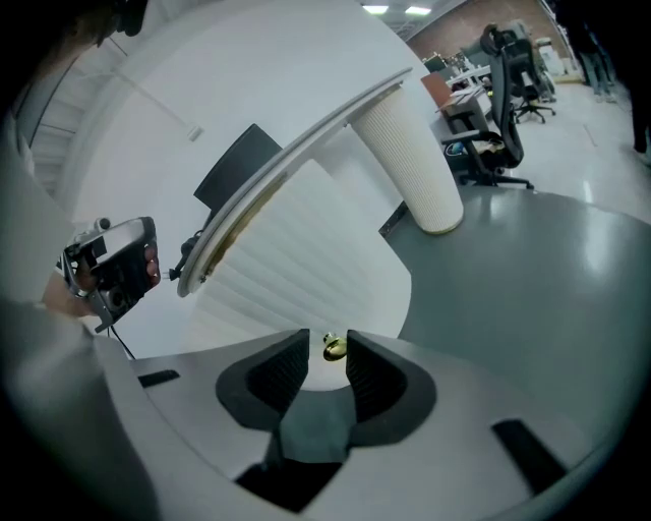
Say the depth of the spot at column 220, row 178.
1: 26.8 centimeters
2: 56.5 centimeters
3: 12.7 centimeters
1: 26.8 centimeters
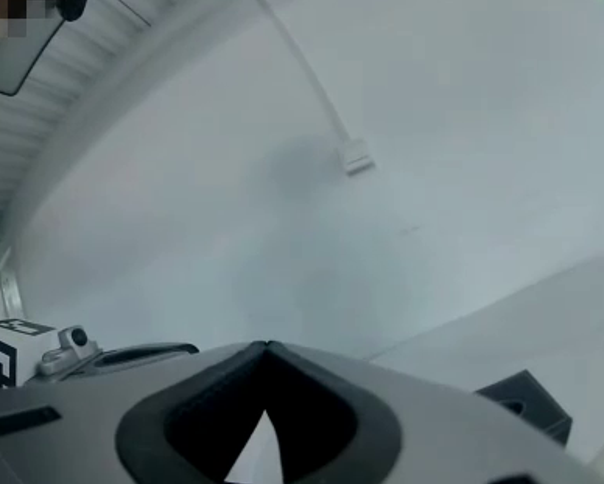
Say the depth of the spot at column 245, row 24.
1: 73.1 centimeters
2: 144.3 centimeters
1: 73.1 centimeters
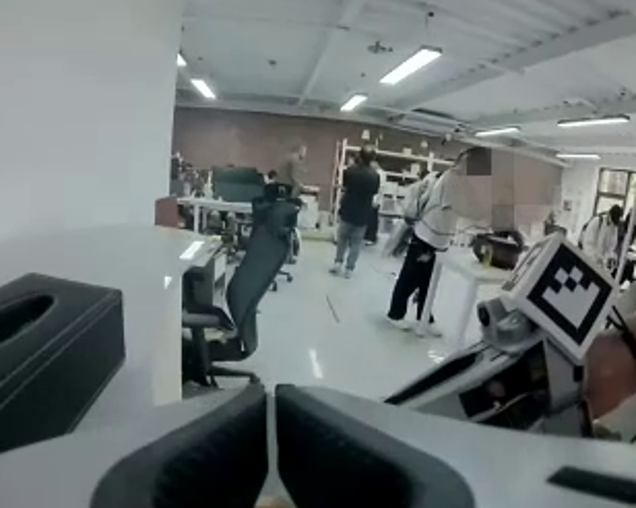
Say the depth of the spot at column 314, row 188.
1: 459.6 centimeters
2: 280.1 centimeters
1: 459.6 centimeters
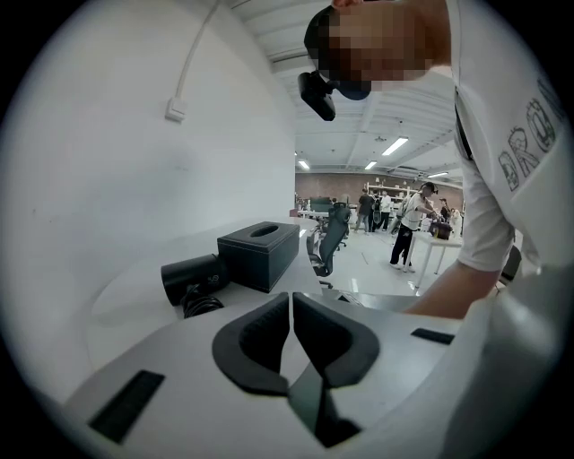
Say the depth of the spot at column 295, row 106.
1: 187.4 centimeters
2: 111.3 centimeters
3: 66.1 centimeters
1: 187.4 centimeters
